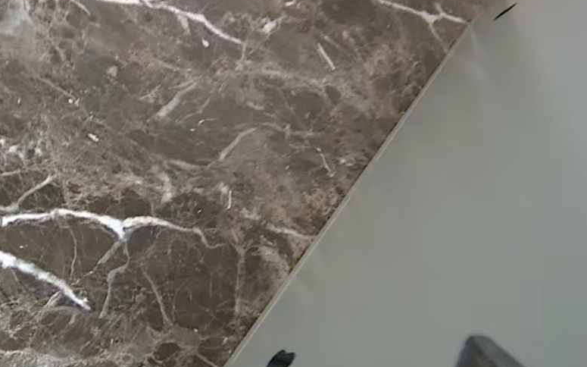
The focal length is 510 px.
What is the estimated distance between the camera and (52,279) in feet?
0.942

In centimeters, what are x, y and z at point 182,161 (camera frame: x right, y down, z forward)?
(-7.9, -1.5, 35.2)

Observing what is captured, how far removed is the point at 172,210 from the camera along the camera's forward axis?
13.34 inches

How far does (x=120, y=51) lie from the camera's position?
0.347m

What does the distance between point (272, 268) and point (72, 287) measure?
0.135 metres

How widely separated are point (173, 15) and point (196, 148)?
0.345 ft

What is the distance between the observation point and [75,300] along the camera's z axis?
292 millimetres

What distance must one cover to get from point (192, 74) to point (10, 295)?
0.188 m

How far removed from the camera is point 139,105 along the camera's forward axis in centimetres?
34.5

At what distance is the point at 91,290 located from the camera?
0.298 m

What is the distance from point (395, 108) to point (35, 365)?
0.349 meters

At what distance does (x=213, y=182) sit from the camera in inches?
14.25

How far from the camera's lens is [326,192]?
0.414m

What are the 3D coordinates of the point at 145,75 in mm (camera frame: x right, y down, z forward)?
(-109, -73, 353)

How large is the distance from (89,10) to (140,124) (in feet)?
0.298

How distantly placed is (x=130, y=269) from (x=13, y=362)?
0.254ft

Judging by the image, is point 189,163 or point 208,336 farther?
point 189,163

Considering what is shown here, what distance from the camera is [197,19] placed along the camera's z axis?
1.287 ft

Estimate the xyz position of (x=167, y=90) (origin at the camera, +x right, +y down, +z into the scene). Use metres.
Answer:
(-0.093, -0.063, 0.361)
